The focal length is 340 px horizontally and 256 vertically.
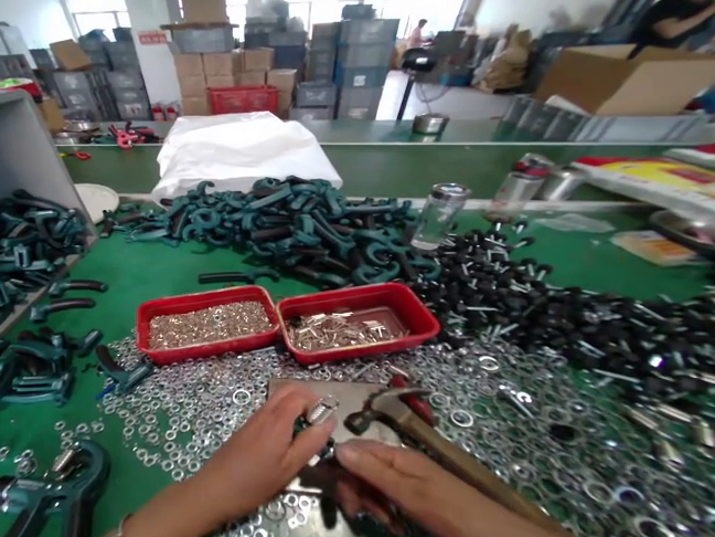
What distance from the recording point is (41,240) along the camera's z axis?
1.662ft

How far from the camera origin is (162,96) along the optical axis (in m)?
3.66

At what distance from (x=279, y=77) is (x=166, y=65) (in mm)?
1289

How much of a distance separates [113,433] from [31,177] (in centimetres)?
62.0

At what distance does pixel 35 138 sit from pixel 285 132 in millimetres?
599

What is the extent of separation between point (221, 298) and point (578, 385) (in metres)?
0.51

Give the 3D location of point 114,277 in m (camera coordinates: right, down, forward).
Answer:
(-0.480, 0.025, 0.586)

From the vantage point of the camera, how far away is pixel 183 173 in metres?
0.69

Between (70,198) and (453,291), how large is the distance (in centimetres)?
77.2

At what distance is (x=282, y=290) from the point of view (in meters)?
0.63

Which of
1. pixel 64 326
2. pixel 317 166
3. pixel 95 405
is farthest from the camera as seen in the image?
pixel 317 166

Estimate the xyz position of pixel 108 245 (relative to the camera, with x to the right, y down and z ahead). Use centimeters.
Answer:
(-55.6, -6.8, 65.5)

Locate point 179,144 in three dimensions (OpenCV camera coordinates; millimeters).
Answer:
(-458, -437, 800)

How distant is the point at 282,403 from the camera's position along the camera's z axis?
29.9 cm

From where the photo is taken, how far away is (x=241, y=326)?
50.7cm

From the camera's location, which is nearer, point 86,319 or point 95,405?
point 95,405

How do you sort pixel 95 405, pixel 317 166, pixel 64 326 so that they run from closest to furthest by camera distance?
pixel 95 405, pixel 64 326, pixel 317 166

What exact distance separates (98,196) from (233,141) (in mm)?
464

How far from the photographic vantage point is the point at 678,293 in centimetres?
81.2

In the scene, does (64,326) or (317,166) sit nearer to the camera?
(64,326)

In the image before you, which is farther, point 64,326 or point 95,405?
point 64,326

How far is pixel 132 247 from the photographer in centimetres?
66.7

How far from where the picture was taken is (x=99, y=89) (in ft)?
11.37
